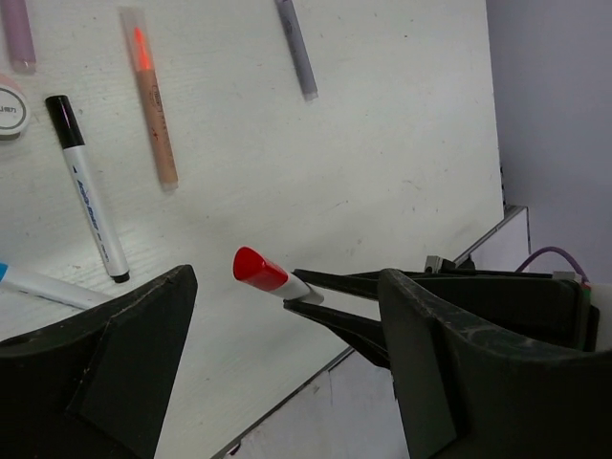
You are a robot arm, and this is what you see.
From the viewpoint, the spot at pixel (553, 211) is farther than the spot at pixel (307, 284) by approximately 419 millimeters.
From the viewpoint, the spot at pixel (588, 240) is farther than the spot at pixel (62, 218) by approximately 361 millimeters.
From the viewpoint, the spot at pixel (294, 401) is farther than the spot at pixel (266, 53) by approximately 61 millimeters.
